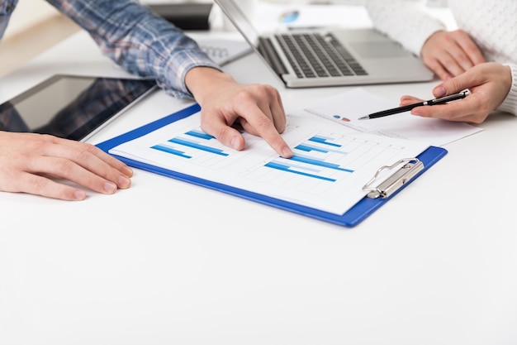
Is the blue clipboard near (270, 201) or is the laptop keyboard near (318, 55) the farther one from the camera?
The laptop keyboard

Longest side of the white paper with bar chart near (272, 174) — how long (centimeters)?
~30.4 centimeters

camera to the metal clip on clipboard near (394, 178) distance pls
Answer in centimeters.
~81.9 centimeters

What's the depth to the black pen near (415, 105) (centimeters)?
~93.8 centimeters

